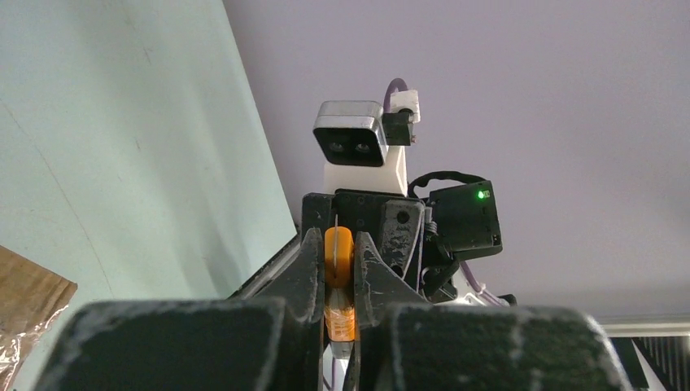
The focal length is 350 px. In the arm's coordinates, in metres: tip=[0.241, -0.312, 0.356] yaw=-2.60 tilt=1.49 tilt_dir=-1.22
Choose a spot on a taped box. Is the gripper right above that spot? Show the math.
Taped box: pixel (37, 292)
Where the gripper would land: (80, 280)
Offset right in the image ≈ -0.020 m
Offset up in the image ≈ -0.011 m
Image right, in the arm's axes = (cos(yaw), sin(yaw)) = (cos(-2.60), sin(-2.60)) = (-0.857, -0.516)
Image up, in the arm's axes = (-sin(yaw), cos(yaw)) = (0.516, -0.857)
Move = offset right * image right + offset up * image up = -0.020 * (-0.857, -0.516) + (-0.011) * (0.516, -0.857) = (0.011, 0.020) m
New position = tip + move = (0.241, -0.312) + (0.011, 0.020) = (0.252, -0.292) m
Distance to move = sqrt(0.011^2 + 0.020^2) = 0.023 m
Lined up (within 0.02 m)? 0.023 >= 0.02, so no
